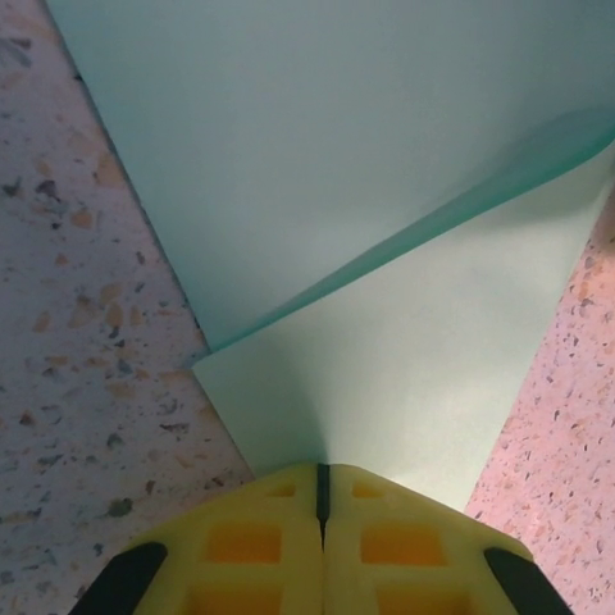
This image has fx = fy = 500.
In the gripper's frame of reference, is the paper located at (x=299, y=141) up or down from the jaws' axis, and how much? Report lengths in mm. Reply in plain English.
The paper located at (x=299, y=141) is 61 millimetres up.
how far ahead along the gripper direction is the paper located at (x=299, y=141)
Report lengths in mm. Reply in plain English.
About 10 millimetres, forward only.
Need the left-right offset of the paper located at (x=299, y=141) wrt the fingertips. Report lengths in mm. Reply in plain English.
Should be 4 millimetres left.
